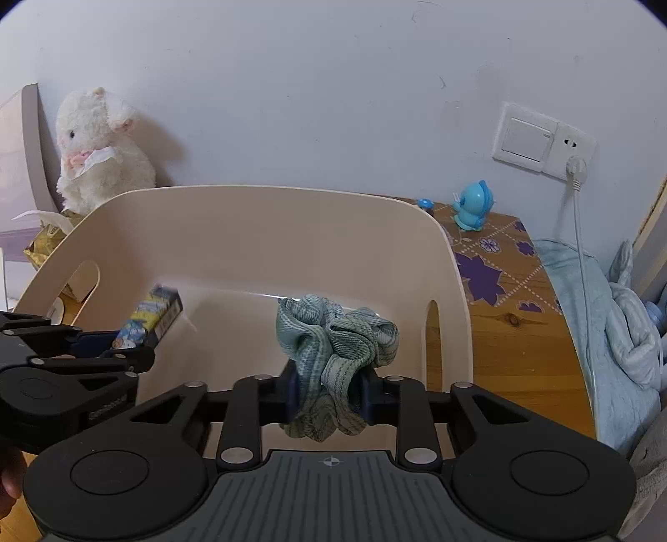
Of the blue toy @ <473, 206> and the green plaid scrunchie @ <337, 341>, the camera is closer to the green plaid scrunchie.
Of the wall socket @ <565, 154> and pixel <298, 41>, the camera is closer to pixel <298, 41>.
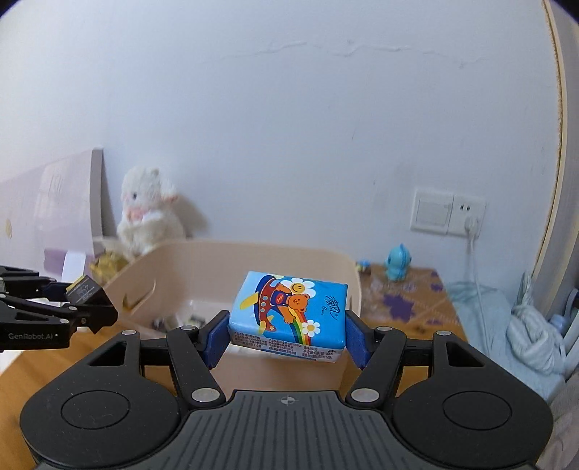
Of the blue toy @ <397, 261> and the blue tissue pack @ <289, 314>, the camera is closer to the blue tissue pack.
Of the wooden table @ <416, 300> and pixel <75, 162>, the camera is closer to the wooden table @ <416, 300>.
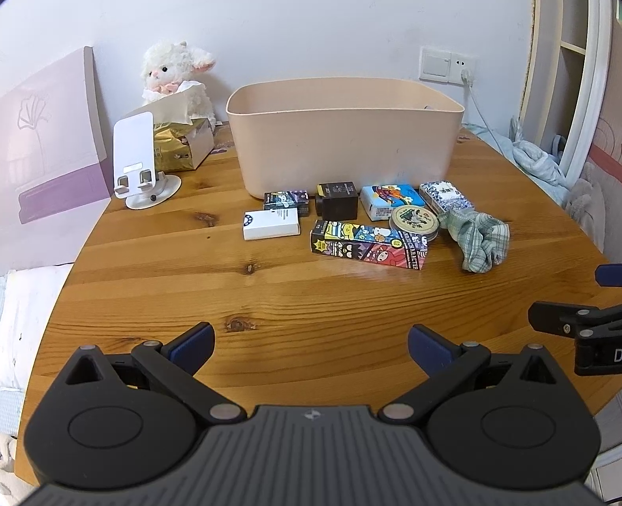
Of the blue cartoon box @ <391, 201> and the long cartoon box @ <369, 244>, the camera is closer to the long cartoon box.
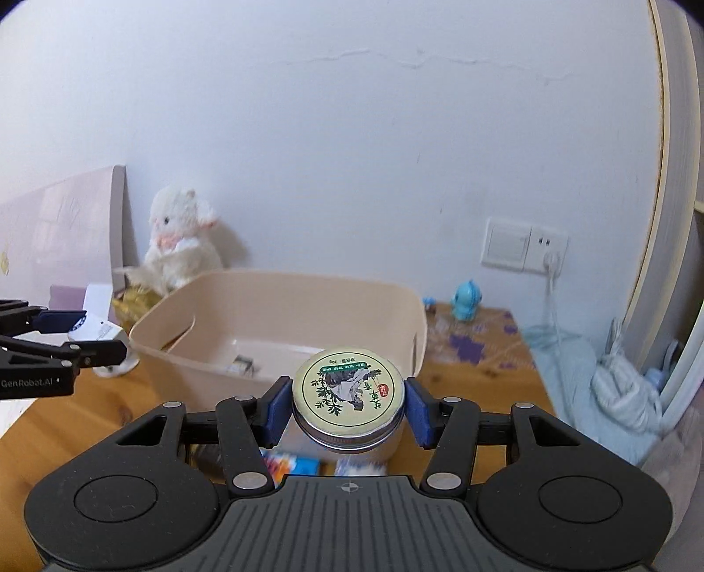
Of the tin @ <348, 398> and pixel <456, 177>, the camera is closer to the tin @ <348, 398>.
